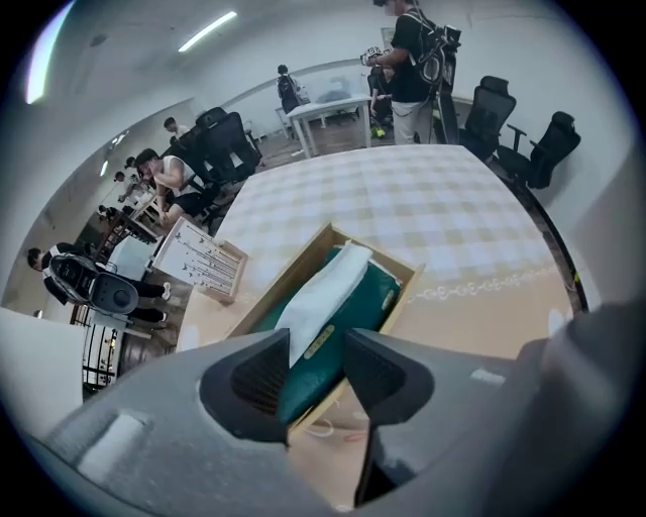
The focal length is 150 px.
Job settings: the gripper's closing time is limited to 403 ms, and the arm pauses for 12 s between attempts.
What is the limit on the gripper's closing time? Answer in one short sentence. The gripper's closing time is limited to 403 ms.
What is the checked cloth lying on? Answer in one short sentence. The checked cloth is lying on the table.
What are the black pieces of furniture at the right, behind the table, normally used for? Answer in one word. Sitting
Is the wooden holder at (295, 265) nearer to the camera than the white tissue at (325, 290), or the other way round? The white tissue.
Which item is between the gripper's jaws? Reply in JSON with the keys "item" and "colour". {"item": "tissue pack", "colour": "dark green"}
Is the dark green tissue pack at (358, 321) farther from the camera than pixel (462, 264)? Nope.
